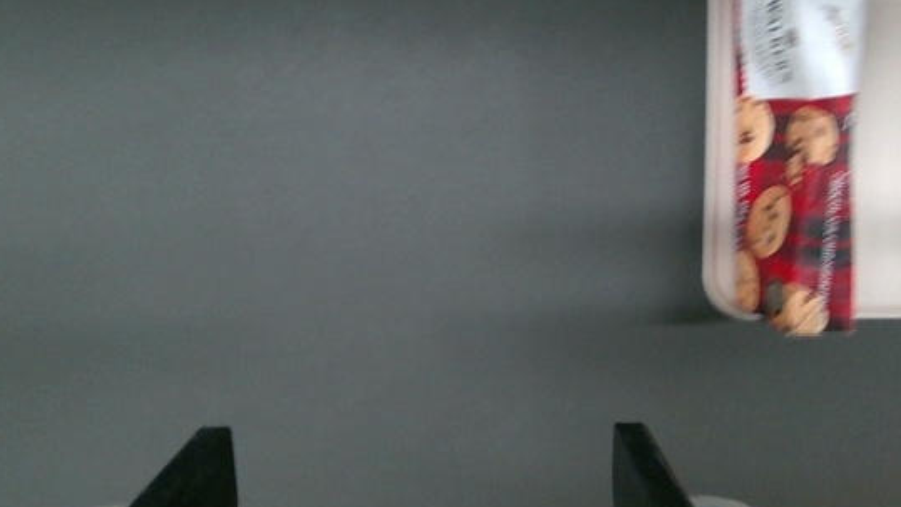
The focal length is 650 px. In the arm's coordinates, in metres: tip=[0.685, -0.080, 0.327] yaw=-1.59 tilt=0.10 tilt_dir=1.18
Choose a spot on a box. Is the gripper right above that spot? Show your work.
Box: at (796, 136)
Going straight down, the gripper lands at: (486, 232)
Offset right in the picture: about 0.206 m
Offset up in the picture: about 0.070 m
Picture right, in the arm's axes = (cos(yaw), sin(yaw)) = (cos(-1.59), sin(-1.59)) = (-0.019, -1.000)
Picture up, in the arm's axes = (-sin(yaw), cos(yaw)) = (1.000, -0.019)
Move = offset right * picture right + offset up * picture up = 0.206 * (-0.019, -1.000) + 0.070 * (1.000, -0.019) = (0.066, -0.207) m
New position = tip + move = (0.685, -0.080) + (0.066, -0.207) = (0.751, -0.287) m
Distance to move = sqrt(0.066^2 + (-0.207)^2) = 0.217 m
Lined up (within 0.02 m)? 0.217 >= 0.02, so no
